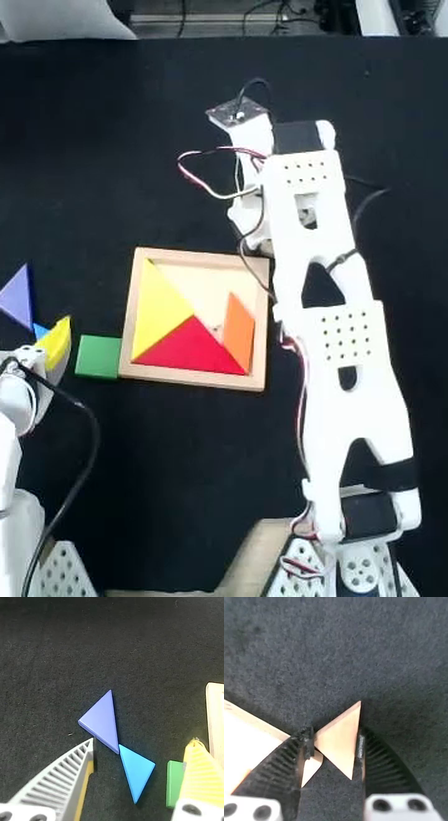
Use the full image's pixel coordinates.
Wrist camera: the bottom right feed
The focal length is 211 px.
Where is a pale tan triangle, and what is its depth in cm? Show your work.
Location: (340, 739)
Opposite edges: (315, 735), (356, 740)
Span in pixels = sqrt((356 - 315)^2 + (740 - 735)^2) = 41 px
True span ≈ 2.4 cm
Distance from the camera = focal length * true span / span in pixels = 211 * 2.4 / 41 = 12.4 cm
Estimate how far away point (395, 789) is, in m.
0.083
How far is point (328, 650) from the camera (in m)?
0.105
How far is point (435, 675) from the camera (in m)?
0.109
